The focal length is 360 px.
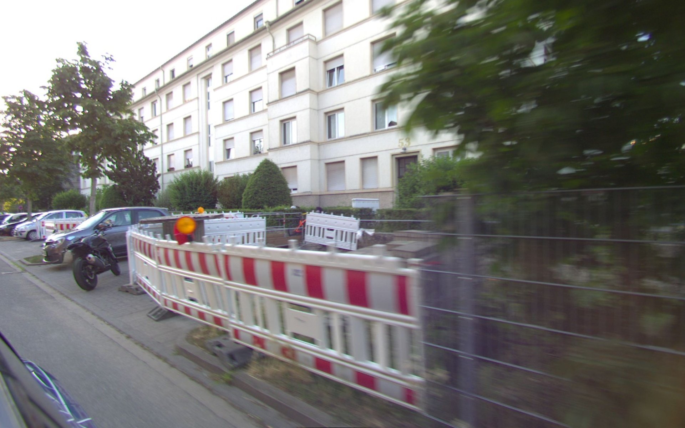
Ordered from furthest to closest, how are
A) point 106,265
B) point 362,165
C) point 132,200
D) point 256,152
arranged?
point 132,200 → point 256,152 → point 362,165 → point 106,265

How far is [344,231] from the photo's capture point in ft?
36.6

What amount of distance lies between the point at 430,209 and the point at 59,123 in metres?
11.7

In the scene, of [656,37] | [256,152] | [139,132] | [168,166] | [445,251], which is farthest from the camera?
[168,166]

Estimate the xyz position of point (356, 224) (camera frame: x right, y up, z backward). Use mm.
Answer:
(577, -361, -10847)

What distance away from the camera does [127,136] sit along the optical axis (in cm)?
1125

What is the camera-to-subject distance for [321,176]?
2168cm

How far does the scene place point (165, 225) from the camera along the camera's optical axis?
307 inches

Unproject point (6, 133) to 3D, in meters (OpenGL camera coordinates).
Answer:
(-18.89, 4.41, -20.30)

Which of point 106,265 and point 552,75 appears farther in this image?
point 106,265

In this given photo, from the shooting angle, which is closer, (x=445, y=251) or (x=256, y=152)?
(x=445, y=251)

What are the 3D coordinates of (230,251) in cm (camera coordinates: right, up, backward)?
(-294, -104, -978)

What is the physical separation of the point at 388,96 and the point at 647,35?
3.29 ft

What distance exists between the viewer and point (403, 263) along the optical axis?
9.05 m

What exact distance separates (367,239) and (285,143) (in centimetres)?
1497

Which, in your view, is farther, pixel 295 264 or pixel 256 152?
pixel 256 152

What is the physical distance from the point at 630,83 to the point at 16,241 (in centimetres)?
2541

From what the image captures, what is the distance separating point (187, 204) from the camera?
2157 centimetres

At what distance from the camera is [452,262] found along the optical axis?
4105mm

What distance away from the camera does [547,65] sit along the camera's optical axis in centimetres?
162

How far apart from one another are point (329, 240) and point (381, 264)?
12.4 feet

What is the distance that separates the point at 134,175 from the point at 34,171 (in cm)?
1328

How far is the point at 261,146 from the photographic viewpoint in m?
26.7
